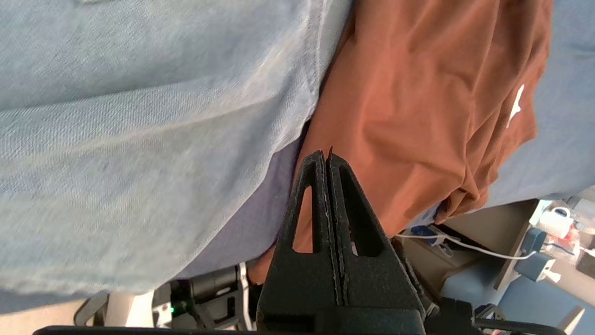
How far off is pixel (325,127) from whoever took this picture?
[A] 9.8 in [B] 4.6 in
A

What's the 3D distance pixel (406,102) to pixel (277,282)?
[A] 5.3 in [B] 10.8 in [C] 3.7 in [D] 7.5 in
B

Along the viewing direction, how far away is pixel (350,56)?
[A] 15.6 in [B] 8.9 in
B

